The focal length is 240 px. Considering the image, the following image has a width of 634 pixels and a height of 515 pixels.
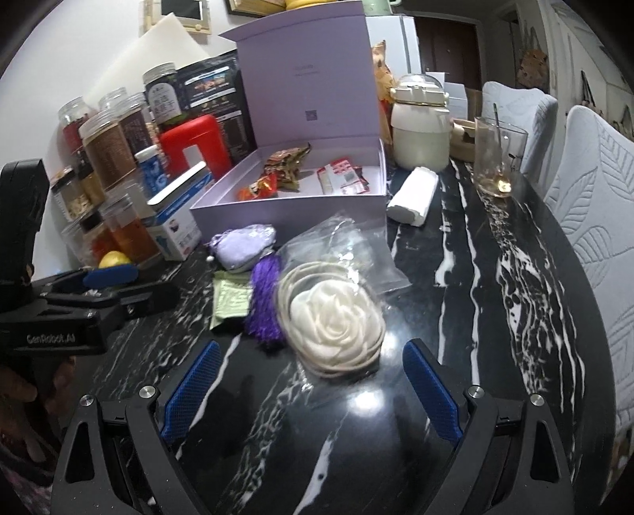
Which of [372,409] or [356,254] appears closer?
[372,409]

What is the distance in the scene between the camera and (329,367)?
0.470 ft

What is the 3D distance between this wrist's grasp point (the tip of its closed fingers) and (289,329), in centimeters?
4.2

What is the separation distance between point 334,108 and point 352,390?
15.30 inches

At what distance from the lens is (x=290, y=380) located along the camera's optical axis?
0.514ft

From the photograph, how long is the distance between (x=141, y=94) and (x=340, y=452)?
0.454 meters

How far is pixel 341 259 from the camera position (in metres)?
0.167

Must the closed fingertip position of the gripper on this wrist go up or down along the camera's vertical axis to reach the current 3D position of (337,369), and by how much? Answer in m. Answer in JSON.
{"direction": "down", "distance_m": 0.024}

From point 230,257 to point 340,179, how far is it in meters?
0.198

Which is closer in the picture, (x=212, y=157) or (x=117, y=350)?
(x=117, y=350)

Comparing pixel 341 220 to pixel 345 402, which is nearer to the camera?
pixel 345 402

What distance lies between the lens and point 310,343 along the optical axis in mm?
152

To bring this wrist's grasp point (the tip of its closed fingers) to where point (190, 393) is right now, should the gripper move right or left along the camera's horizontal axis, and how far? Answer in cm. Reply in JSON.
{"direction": "left", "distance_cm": 4.9}

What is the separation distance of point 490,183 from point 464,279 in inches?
7.98

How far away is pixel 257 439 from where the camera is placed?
12.7cm

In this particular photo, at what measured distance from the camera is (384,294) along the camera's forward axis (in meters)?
0.197

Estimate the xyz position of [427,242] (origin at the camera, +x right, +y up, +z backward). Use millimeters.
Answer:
(120, 29, -232)

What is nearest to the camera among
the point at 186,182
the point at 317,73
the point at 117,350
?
the point at 117,350

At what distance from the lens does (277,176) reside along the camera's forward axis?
342 millimetres

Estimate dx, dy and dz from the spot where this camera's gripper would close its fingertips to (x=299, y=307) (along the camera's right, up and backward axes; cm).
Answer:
(-0.9, 1.1, -3.4)

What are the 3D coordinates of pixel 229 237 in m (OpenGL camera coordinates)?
(-0.081, 0.032, -0.228)

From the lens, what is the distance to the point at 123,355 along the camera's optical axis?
0.188m

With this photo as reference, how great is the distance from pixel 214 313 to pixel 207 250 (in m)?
0.125

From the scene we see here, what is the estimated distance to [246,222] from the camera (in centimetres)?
25.3

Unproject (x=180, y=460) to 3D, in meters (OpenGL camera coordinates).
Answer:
(-0.094, -0.136, -0.115)

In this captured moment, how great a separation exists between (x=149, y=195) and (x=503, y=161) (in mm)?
482

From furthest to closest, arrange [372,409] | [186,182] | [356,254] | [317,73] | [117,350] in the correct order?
1. [317,73]
2. [186,182]
3. [117,350]
4. [356,254]
5. [372,409]
